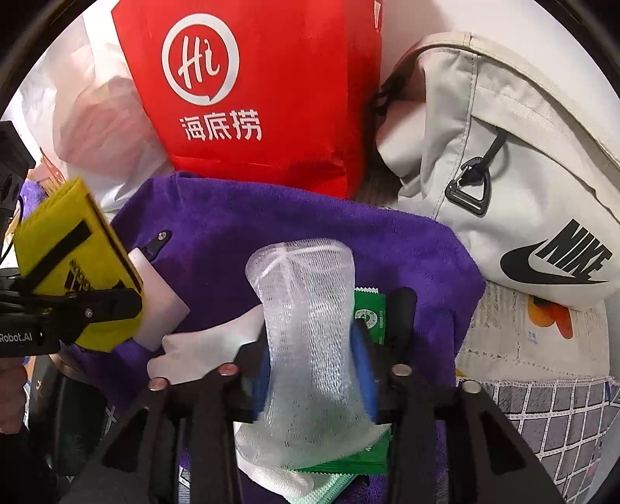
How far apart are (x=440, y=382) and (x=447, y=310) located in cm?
4.4

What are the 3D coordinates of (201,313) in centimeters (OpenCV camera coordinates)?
(-9.0, 3.9, 17.2)

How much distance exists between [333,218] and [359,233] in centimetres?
2.3

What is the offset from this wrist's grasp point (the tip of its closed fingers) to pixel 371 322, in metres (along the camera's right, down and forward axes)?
(0.037, 0.004, 0.027)

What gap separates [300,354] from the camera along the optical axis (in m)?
0.108

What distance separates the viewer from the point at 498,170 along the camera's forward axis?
0.114 m

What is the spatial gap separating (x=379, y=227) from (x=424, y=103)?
0.345 feet

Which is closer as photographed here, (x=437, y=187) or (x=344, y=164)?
(x=437, y=187)

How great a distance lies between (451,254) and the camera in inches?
5.80

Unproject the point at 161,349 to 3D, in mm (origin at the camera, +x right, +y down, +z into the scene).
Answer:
(-123, 69, 152)

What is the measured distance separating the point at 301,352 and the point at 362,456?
0.068 m

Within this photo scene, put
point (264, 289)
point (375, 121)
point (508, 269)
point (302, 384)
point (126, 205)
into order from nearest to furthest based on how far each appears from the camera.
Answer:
point (302, 384) → point (264, 289) → point (508, 269) → point (375, 121) → point (126, 205)

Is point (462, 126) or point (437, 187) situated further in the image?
point (437, 187)

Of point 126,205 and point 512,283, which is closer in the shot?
point 512,283

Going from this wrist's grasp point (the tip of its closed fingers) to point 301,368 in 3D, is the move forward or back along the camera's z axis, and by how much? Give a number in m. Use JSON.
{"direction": "back", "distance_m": 0.024}

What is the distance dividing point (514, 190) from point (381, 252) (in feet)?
0.367

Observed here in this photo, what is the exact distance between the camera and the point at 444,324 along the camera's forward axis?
0.127 meters

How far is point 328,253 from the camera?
0.433 ft

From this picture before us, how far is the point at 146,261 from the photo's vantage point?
0.163 meters

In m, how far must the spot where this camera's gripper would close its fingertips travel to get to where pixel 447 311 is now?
0.081

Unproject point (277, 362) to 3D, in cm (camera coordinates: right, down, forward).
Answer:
(-1.8, 4.7, 10.5)

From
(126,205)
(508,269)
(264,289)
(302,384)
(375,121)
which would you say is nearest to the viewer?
(302,384)

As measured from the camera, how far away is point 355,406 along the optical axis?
10.0 centimetres

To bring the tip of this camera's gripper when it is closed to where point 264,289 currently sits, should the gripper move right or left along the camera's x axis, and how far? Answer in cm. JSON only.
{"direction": "left", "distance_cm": 2.8}

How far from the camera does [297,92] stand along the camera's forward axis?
0.127 m

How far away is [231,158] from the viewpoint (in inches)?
7.65

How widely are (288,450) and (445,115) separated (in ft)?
0.710
